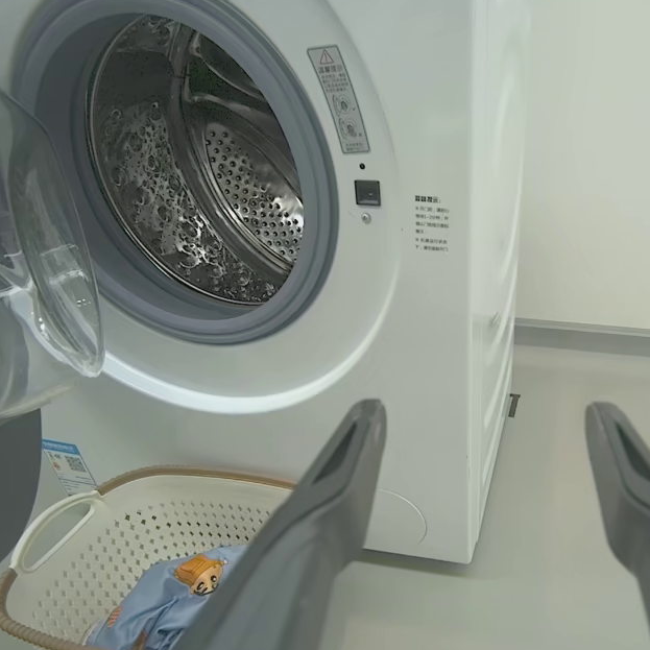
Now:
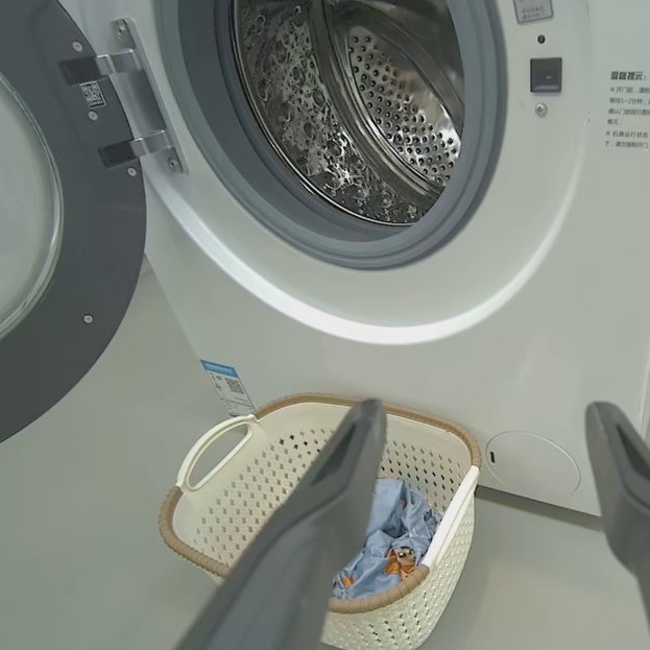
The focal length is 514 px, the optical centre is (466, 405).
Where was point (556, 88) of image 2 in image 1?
[376, 202]
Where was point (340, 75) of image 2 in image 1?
[197, 164]
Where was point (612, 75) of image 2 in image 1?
[416, 198]
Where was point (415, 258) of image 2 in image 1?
[265, 334]
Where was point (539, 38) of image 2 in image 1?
[361, 165]
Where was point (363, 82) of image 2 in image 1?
[220, 171]
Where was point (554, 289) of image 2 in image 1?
[388, 362]
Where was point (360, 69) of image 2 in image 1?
[217, 159]
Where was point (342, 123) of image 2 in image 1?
[199, 207]
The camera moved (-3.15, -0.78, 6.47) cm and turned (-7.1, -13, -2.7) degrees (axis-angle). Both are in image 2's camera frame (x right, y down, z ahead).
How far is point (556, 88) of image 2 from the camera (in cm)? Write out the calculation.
Same point in image 1: (376, 202)
Lens distortion: small
With the camera's turn undone = (376, 202) rotated by (7.1, 13, 2.7) degrees = (503, 126)
Shift in x = 503 − 556 = -53 px
Pixels from centre = 503 − 466 = 37 px
Depth = (focal length × move right − pixels from centre × move ahead) ÷ shift = (514 × (-3.15) − 37 × 6.47) ÷ (-53) = (-1619.1 − 239.39) ÷ (-53) = -1858.49 ÷ (-53) = 35.1 cm
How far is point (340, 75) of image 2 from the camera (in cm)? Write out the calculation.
Same point in image 1: (197, 164)
Lens distortion: small
With the camera's turn undone = (197, 164) rotated by (7.1, 13, 2.7) degrees = (332, 97)
Shift in y = 97 − 75 = 22 px
Pixels from centre = 97 − 405 = -308 px
Depth = (focal length × move down − pixels from centre × move ahead) ÷ shift = (514 × (-0.78) − (-308) × 6.47) ÷ 22 = (-400.92 − (-1992.76)) ÷ 22 = 1591.84 ÷ 22 = 72.4 cm
